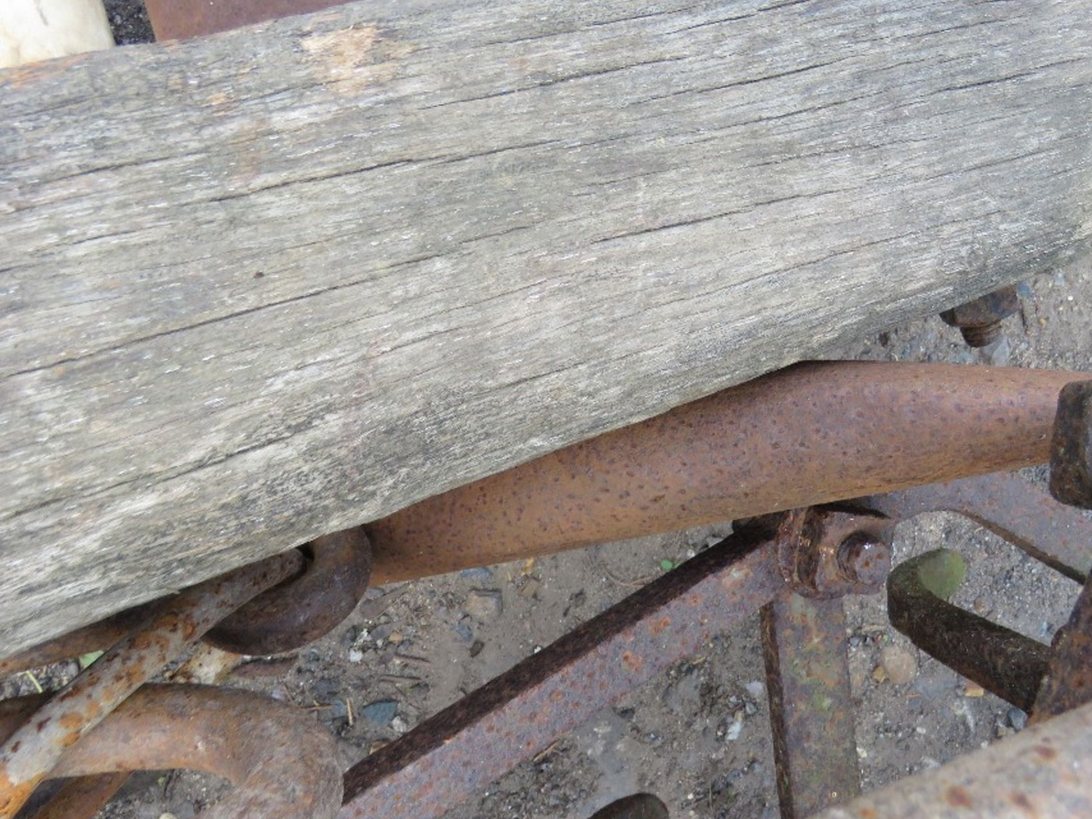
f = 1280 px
* **the rusty metal rod at (734, 459) distance to camera:** 16.9 inches.
* **the rusted nut and bolt joint at (835, 552) camera range:** 20.8 inches.
* **point (822, 281) distance from viewpoint:** 16.2 inches.
* **viewer distance to point (471, 289):** 14.0 inches.
* **dist point (822, 281) to the rusted nut and bolt joint at (835, 552):** 6.0 inches.
* **depth reading for point (52, 164):** 12.4 inches.
